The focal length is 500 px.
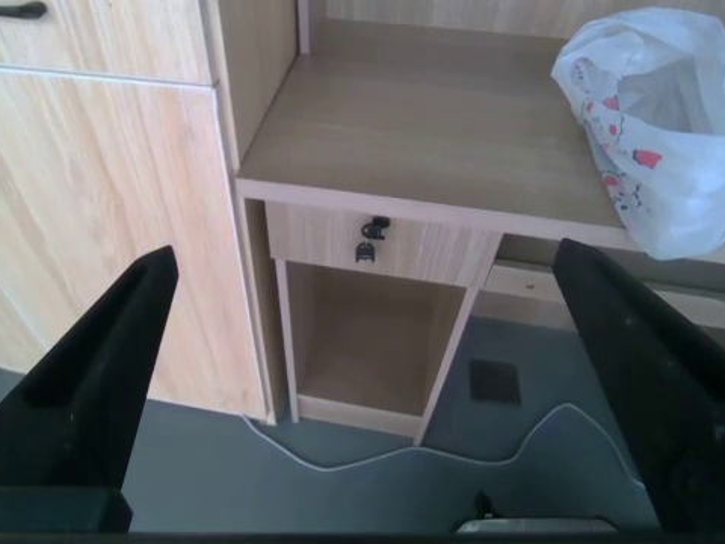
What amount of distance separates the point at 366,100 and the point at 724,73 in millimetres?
399

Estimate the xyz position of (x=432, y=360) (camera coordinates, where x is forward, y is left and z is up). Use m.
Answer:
(0.915, -0.125, -0.161)

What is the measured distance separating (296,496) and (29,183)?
0.702m

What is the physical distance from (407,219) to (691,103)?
1.165 feet

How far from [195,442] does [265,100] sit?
27.53 inches

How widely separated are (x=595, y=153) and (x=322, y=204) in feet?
1.026

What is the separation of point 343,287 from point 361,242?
1.732 ft

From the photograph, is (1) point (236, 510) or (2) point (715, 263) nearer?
(2) point (715, 263)

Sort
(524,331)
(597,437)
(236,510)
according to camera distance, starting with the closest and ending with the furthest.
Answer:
(236,510) < (597,437) < (524,331)

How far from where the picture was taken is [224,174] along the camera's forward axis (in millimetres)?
530

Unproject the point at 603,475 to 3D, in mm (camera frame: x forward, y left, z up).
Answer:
(1002, -464, -395)

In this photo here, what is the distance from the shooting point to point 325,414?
1000mm

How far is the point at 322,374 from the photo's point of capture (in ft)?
3.222

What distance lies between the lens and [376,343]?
1034 millimetres

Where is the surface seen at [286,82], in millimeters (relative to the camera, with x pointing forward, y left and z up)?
(676, 105, 258)

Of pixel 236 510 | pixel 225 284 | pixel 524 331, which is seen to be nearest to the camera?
pixel 225 284

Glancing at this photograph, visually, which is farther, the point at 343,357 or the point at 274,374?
the point at 343,357

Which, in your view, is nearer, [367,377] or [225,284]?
[225,284]

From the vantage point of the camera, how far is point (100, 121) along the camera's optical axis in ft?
1.628

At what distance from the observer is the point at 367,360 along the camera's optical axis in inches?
39.67

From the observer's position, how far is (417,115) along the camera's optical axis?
2.110ft

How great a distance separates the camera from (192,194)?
553mm

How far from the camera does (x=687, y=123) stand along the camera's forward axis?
603 millimetres
